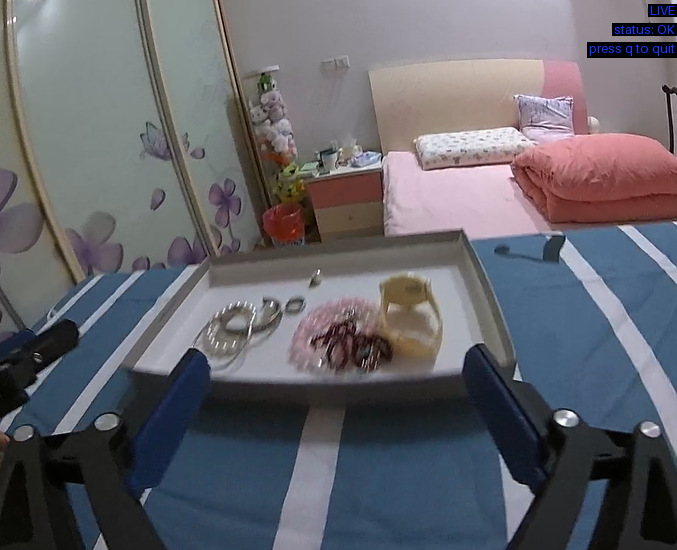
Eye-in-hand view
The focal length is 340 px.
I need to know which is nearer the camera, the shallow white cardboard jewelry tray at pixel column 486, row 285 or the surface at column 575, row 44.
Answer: the shallow white cardboard jewelry tray at pixel column 486, row 285
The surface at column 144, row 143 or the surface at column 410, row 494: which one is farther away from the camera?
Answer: the surface at column 144, row 143
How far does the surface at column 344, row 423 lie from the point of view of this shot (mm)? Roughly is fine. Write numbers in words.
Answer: two hundred twenty-four millimetres
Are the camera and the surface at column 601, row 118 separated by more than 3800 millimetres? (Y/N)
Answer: N
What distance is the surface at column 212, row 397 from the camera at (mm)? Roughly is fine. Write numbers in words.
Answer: two hundred fifty-four millimetres
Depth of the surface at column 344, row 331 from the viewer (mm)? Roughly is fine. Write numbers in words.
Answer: two hundred ninety-three millimetres
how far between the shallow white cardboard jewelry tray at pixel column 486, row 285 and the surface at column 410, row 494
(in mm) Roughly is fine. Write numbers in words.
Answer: one hundred eighty-five millimetres
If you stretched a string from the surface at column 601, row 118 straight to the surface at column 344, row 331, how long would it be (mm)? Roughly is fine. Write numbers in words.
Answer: two thousand six hundred thirty-nine millimetres
